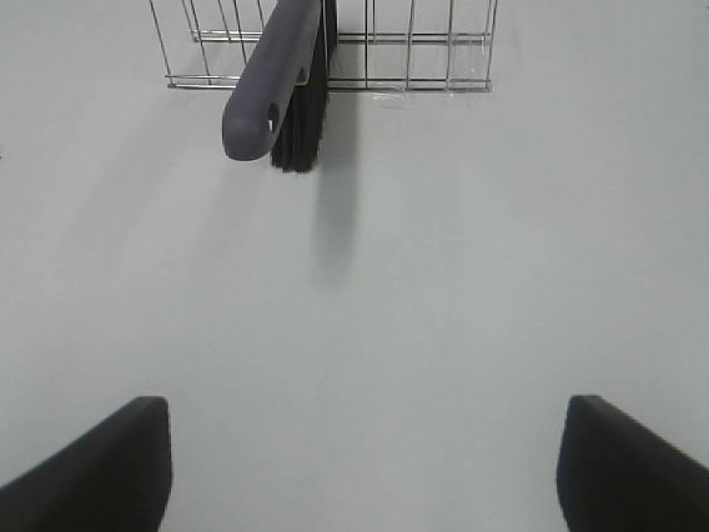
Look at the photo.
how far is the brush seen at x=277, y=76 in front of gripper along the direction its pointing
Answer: 28.8 cm
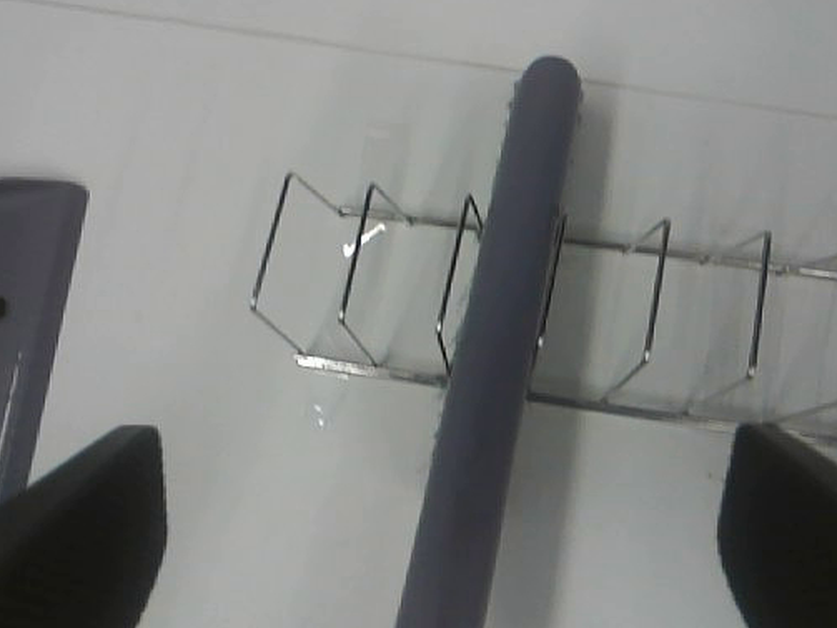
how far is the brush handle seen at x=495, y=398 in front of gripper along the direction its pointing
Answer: 17.7 cm
